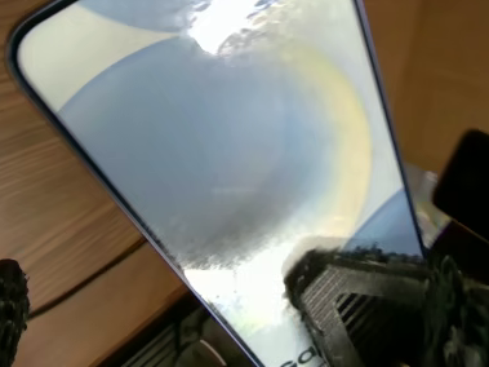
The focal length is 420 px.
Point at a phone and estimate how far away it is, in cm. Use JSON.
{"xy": [195, 67], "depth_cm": 9.6}
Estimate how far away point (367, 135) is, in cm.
12.7
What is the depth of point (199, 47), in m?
0.094
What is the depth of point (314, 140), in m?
0.118
